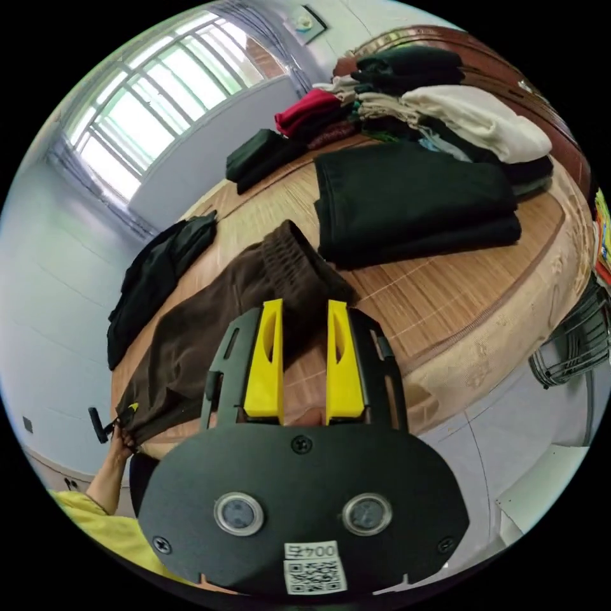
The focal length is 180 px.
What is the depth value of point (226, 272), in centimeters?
About 37.2 cm.
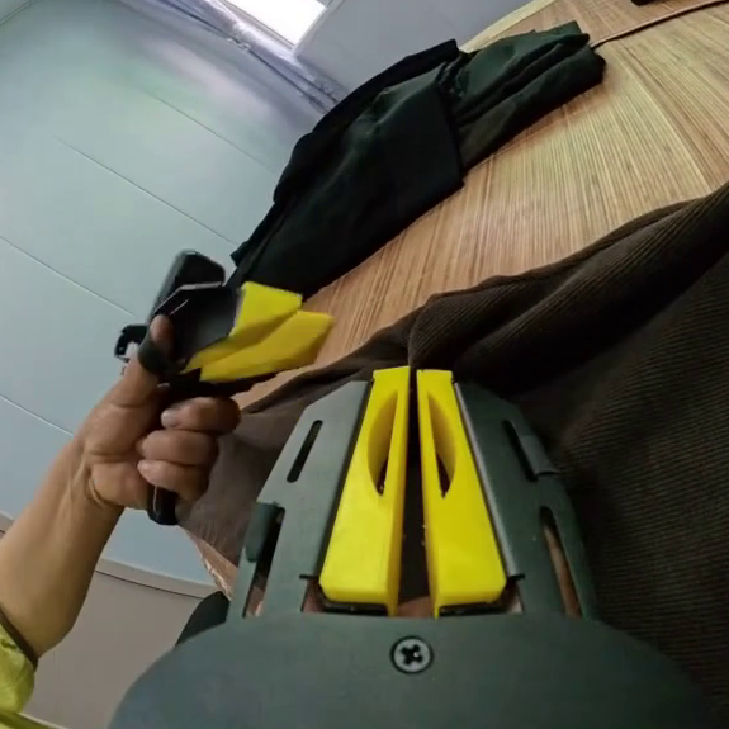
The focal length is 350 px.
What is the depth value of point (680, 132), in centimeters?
About 17.6 cm.
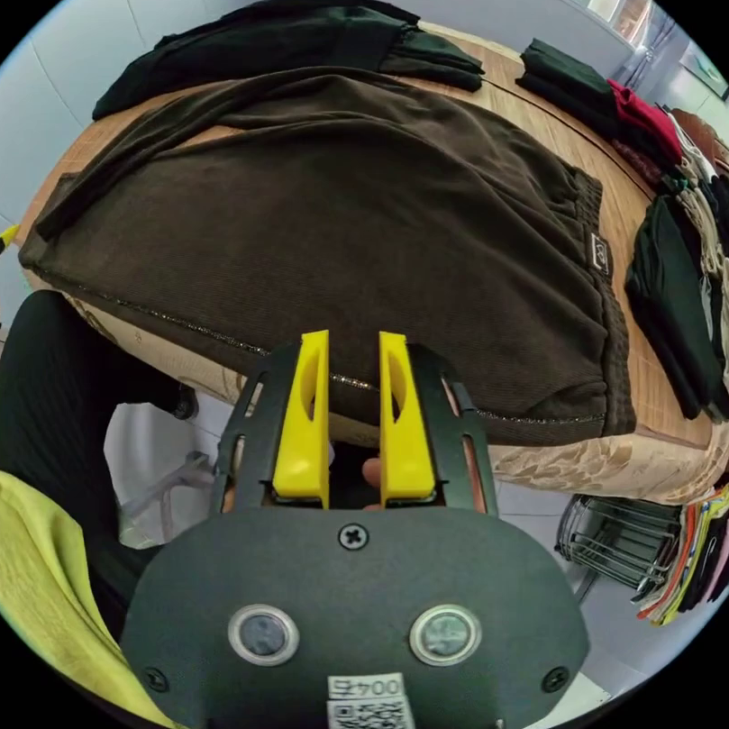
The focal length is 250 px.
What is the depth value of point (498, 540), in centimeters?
About 4.6 cm.
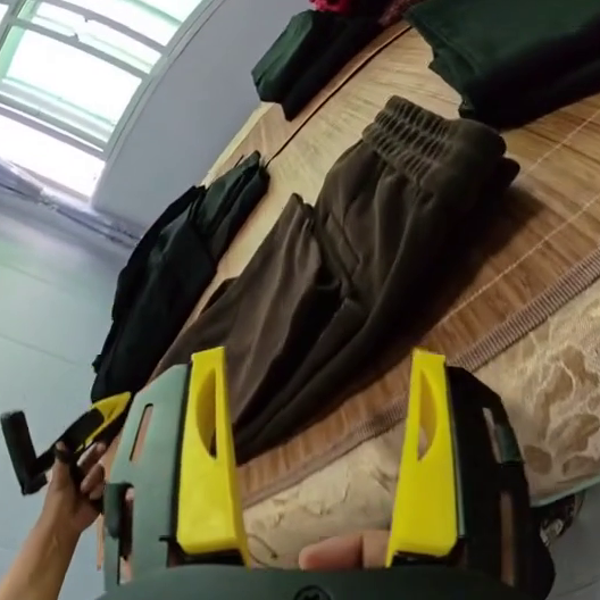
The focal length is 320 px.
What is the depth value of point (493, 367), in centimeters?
About 18.4 cm.
